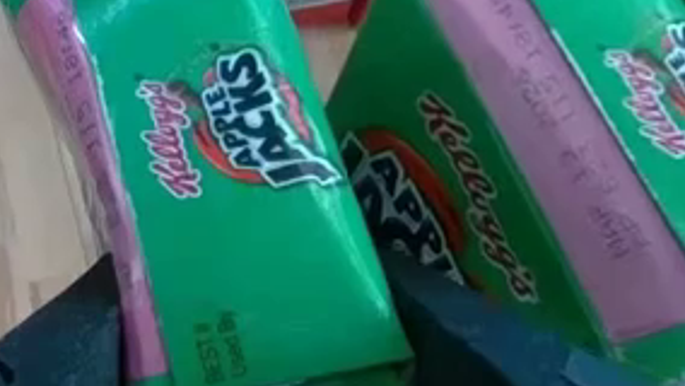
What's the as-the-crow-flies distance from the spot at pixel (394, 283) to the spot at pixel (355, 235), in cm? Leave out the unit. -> 0.9
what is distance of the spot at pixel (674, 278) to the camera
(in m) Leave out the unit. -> 0.103
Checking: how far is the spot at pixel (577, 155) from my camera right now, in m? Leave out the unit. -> 0.107
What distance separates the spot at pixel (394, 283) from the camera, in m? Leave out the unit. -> 0.098
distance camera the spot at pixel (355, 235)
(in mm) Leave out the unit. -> 94
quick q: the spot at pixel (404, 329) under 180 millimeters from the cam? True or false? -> true
